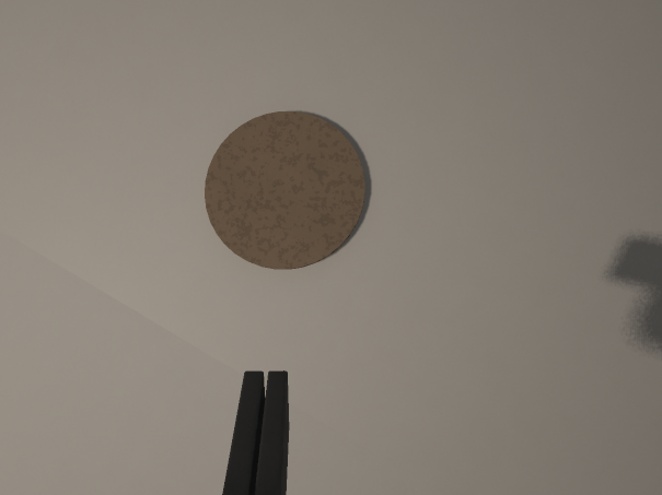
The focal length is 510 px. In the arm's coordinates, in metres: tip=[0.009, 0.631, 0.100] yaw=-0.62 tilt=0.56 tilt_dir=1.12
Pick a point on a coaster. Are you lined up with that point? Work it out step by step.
Coaster: at (285, 190)
Spot straight below the gripper: (321, 348)
Error right in the image ≈ -0.018 m
Error up in the image ≈ 0.084 m
Image right, in the arm's axes = (cos(yaw), sin(yaw)) = (cos(-0.62), sin(-0.62)) = (0.814, -0.581)
Image up, in the arm's axes = (-sin(yaw), cos(yaw)) = (0.581, 0.814)
Move = error right × image right + error up × image up = -0.018 × (0.814, -0.581) + 0.084 × (0.581, 0.814) = (0.034, 0.079) m
Target = tip + move = (0.009, 0.631) + (0.034, 0.079) = (0.043, 0.710) m
Length of the move = √(0.034² + 0.079²) = 0.086 m
Lined up (within 0.02 m)? 0.086 ≥ 0.02, so no
